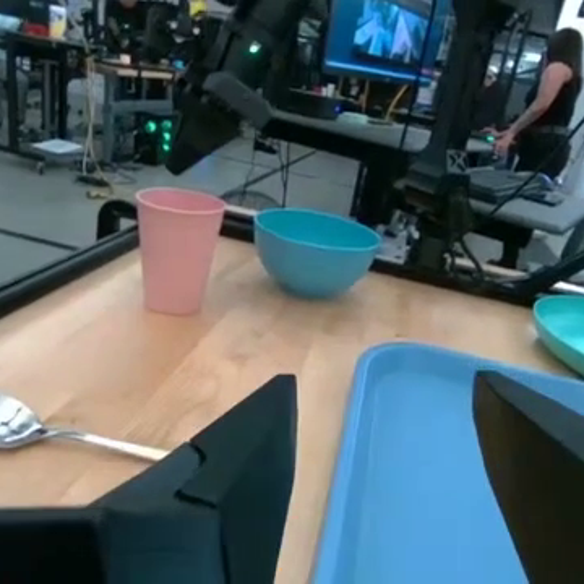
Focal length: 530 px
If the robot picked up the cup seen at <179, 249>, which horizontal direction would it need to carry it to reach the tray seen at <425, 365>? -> right
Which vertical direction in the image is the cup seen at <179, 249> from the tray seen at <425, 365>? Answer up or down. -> up
